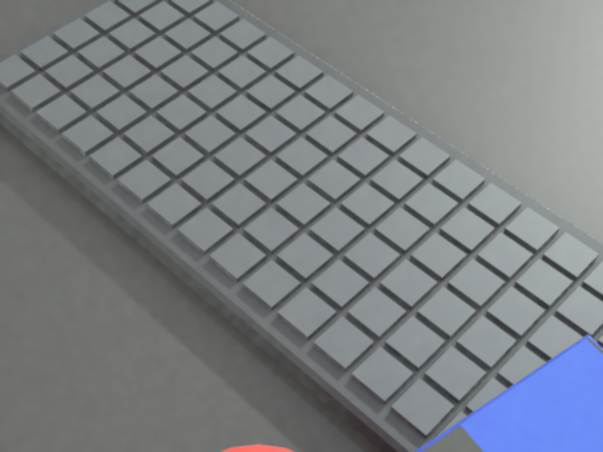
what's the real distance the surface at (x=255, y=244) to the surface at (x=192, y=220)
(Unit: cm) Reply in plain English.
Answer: It's about 2.8 centimetres.
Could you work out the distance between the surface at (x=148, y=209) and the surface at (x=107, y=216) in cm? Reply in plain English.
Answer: They're about 2.3 centimetres apart.
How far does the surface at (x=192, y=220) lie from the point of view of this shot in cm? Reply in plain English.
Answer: Depth: 38.3 centimetres.
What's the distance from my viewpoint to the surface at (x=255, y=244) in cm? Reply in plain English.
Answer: It's 38.0 centimetres away.
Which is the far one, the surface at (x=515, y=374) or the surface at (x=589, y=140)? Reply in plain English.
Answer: The surface at (x=589, y=140) sits farther back.
